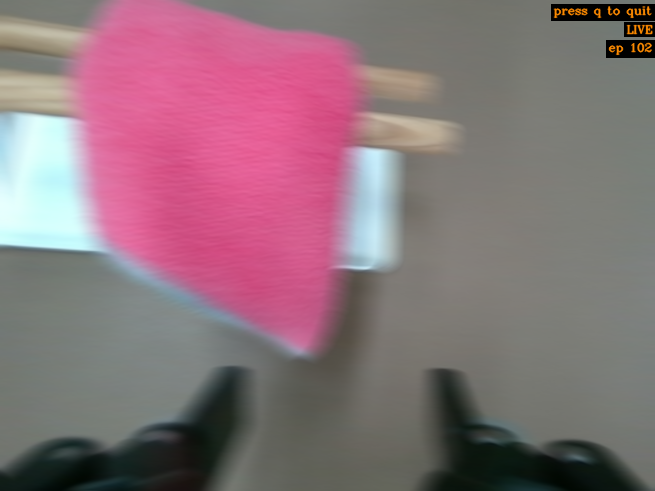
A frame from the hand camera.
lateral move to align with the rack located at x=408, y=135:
Right by 2.6 cm
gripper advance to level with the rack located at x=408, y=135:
1.4 cm
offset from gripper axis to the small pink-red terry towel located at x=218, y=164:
Left by 4.1 cm, then up by 8.0 cm
